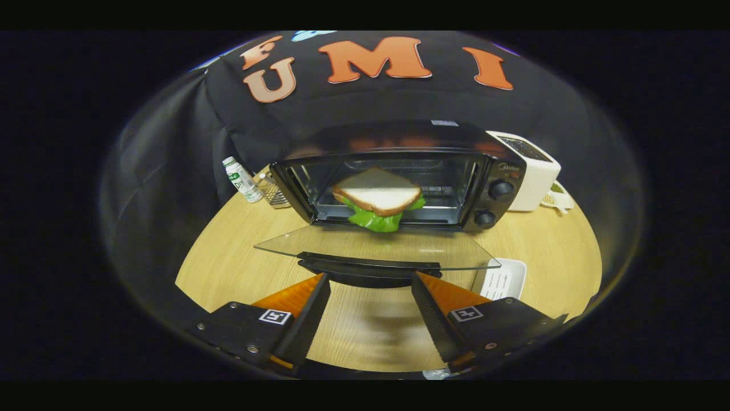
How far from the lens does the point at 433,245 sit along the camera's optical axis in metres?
0.32

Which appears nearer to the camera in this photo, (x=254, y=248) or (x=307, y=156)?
(x=307, y=156)

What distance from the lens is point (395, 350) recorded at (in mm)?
194

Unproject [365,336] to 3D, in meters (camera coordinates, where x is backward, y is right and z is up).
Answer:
(-0.217, -0.006, -0.207)

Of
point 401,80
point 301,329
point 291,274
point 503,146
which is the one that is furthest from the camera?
point 401,80

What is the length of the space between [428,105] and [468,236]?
0.56m

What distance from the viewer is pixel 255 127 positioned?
75.9cm

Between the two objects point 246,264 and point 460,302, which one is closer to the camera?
point 460,302

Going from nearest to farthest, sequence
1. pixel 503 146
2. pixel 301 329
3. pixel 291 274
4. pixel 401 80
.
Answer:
1. pixel 301 329
2. pixel 503 146
3. pixel 291 274
4. pixel 401 80

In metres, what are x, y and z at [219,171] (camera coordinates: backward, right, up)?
(-0.814, -0.889, 0.283)

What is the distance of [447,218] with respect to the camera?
1.024ft

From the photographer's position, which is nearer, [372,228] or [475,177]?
[475,177]

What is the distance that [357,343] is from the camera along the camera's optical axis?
0.21 meters

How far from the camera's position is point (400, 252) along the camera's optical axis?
0.33 m

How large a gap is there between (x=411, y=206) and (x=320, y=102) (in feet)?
2.19

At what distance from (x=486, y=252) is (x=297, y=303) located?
0.32 metres

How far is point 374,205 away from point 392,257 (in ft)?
0.37

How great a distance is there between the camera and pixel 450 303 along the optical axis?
0.09 meters

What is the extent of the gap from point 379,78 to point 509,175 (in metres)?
0.61

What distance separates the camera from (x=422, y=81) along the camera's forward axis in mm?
479

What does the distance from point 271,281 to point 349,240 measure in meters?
0.19

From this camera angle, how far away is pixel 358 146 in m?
0.25

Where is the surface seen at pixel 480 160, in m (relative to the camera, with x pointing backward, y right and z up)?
(-0.194, 0.137, 0.074)
